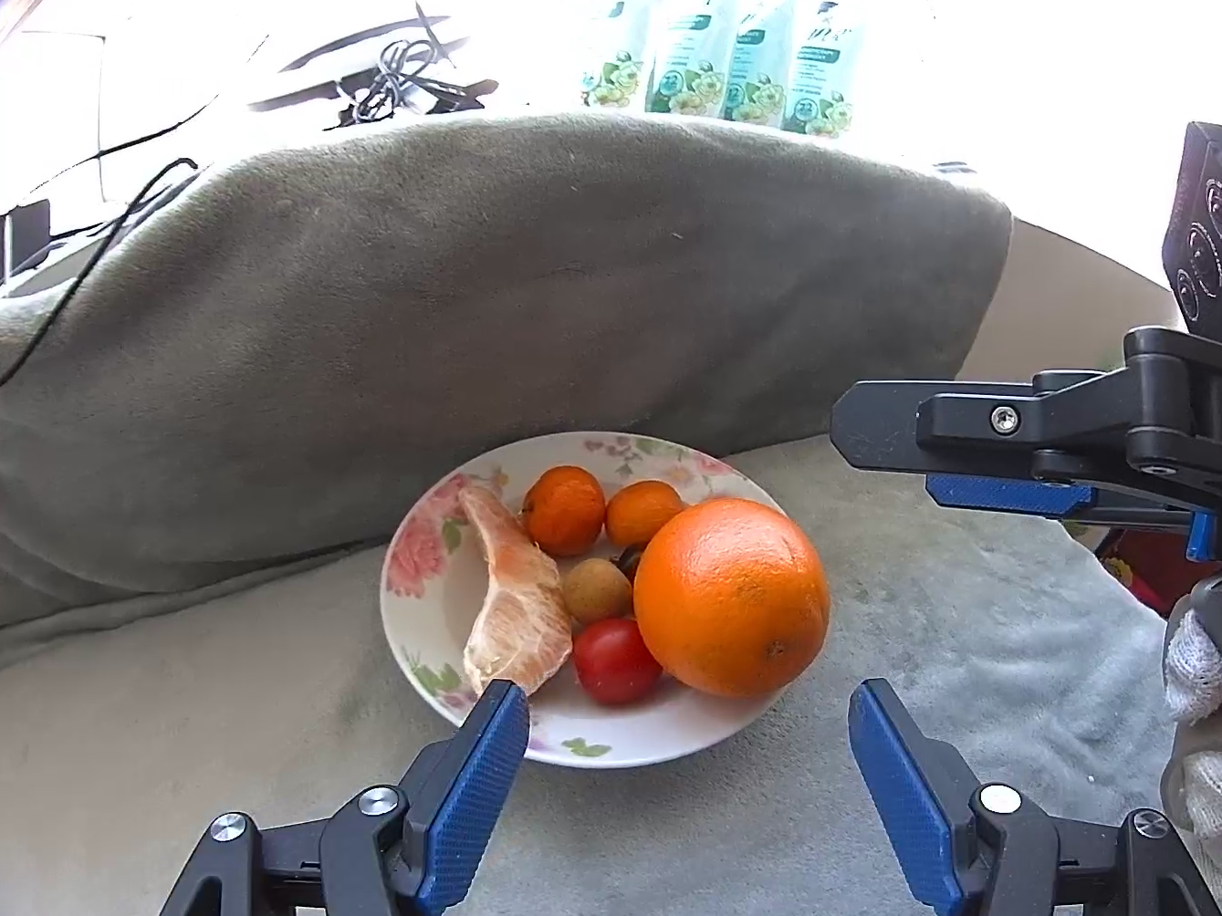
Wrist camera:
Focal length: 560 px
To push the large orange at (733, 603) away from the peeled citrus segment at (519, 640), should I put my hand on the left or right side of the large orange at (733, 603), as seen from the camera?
left
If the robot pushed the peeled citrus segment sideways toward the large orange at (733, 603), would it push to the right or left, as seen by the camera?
right
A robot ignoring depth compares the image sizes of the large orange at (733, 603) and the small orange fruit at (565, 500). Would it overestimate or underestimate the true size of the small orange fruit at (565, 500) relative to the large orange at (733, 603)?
underestimate
